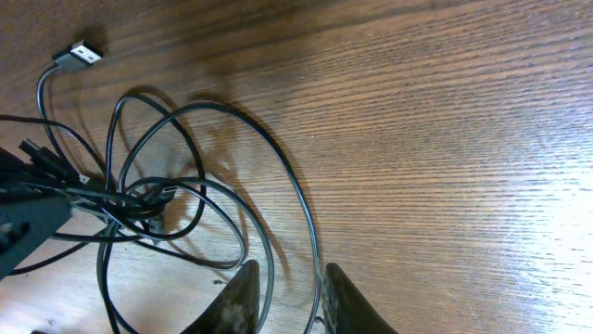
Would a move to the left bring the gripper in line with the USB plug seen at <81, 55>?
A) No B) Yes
B
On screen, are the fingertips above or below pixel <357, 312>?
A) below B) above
B
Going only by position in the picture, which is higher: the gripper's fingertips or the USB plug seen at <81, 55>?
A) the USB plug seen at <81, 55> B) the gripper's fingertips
A
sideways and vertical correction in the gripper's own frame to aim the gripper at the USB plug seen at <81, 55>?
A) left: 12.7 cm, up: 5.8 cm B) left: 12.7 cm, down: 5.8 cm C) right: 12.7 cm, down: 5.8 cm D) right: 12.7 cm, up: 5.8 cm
A
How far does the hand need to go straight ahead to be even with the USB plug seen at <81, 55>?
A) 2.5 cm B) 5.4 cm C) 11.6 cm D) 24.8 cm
C
